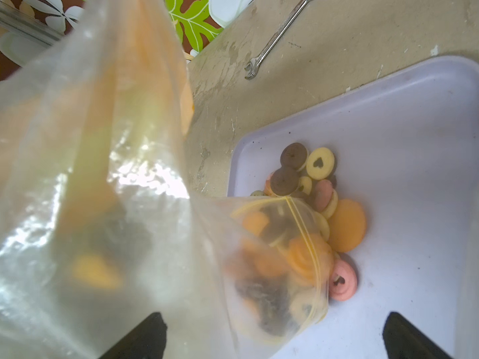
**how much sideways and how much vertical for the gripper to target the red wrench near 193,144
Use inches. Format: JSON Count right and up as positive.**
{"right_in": null, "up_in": null}

**Point to the tray. Format: JSON**
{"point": [422, 137]}

**Point to a wrench, then give the depth in inches. Format: JSON**
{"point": [276, 36], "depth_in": 12.6}

